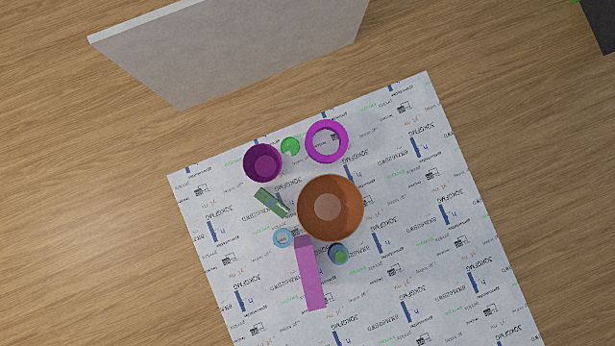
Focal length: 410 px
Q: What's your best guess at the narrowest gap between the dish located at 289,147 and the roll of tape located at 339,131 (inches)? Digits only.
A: 0.5
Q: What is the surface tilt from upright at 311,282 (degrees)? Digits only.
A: 90
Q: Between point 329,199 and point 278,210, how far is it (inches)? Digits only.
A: 6.0
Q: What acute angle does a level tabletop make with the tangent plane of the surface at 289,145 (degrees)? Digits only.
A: 1
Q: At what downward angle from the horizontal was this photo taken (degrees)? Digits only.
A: 86
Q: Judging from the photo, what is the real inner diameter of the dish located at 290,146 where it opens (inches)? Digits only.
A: 2.0
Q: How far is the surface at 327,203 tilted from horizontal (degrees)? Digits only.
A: 0
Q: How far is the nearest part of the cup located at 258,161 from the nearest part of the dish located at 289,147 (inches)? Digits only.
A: 1.0
